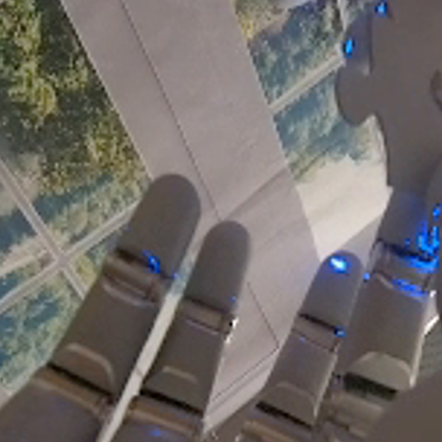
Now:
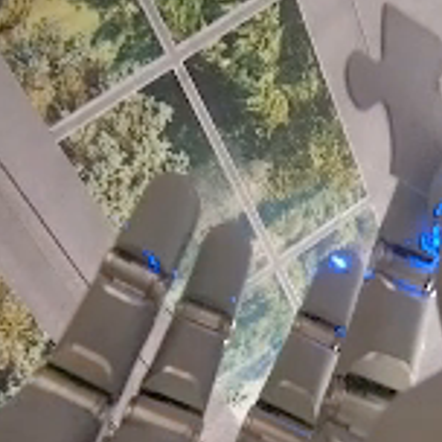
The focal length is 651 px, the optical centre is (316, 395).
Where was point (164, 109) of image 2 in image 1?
out of view
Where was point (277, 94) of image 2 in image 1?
[42, 84]
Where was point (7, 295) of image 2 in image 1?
out of view
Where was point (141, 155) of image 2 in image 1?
out of view
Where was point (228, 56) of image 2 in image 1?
out of view
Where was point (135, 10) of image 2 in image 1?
out of view
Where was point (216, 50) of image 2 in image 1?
out of view
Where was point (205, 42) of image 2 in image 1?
out of view
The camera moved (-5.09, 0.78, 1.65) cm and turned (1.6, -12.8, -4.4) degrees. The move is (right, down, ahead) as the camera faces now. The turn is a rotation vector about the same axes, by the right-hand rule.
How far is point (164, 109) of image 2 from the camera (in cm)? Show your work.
Match in image 1: out of view, so can't triangulate
Depth by eye ≈ 54.8 cm
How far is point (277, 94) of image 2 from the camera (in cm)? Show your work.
Match in image 1: (42, 84)
Lens distortion: small, but non-square pixels can throw off triangulation
Depth by eye ≈ 58.1 cm
